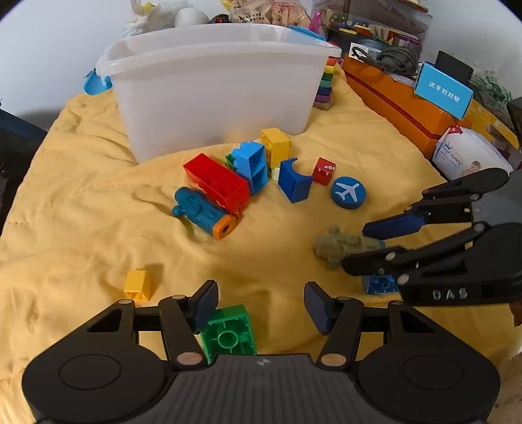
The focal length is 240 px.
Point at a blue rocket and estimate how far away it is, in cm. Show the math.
Location: (202, 212)
Opposite edges: (196, 225), (209, 201)
Apparent size = √((209 − 196)² + (225 − 201)²) = 27 px
True size ≈ 2.3 cm
Distance = focal length × true size / apparent size = 240 × 2.3 / 27 = 20.4 cm
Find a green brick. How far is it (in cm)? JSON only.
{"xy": [228, 333], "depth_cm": 12.9}
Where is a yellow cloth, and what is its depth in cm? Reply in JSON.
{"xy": [82, 212], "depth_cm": 19.4}
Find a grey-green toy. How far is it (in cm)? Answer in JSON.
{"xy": [339, 245], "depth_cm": 18.4}
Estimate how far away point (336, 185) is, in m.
0.24
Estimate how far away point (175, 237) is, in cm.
19.0
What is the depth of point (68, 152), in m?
0.25
